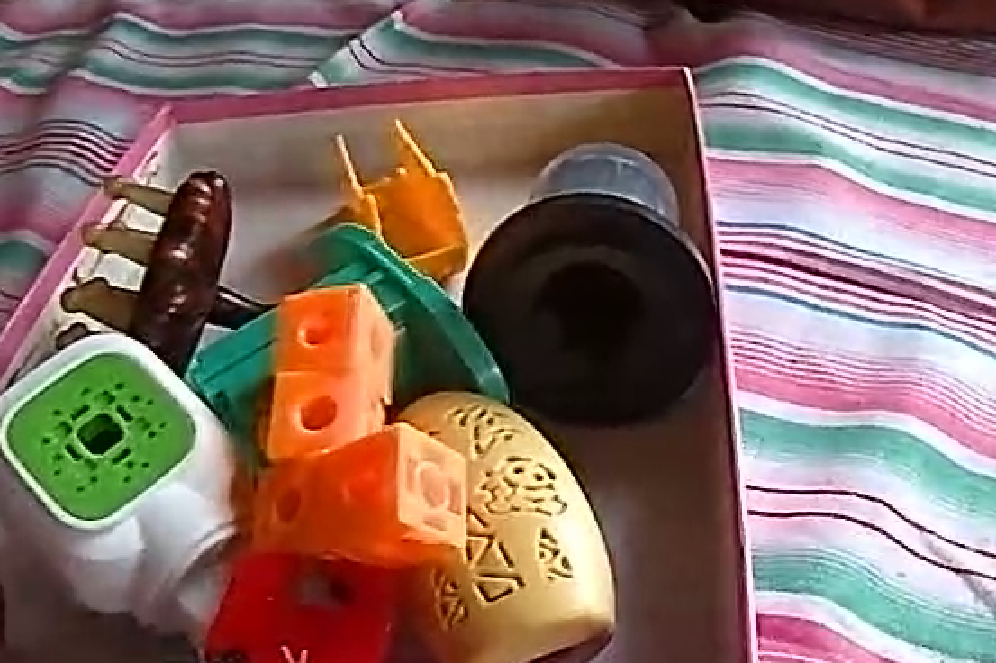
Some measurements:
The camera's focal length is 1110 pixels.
Prompt: In OpenGL-style texture coordinates with v = 0 at the bottom of the image, which has the greater v, the cream patterned egg seen at 523,543 or the black spool?
Response: the black spool

Prompt: Would pulling the black spool toward the orange cubes mean dragging it to the right in the image?
Response: no

Prompt: For a person facing the camera, which one is on their right, the orange cubes or the cream patterned egg seen at 523,543?
Response: the orange cubes

Prompt: With image rows numbered from the top starting at zero, is the row number of the cream patterned egg seen at 523,543 smaller than that of the orange cubes?
Response: no

Prompt: After a quarter turn clockwise of the image, which of the black spool or the orange cubes lies closer to the left edge?
Response: the orange cubes

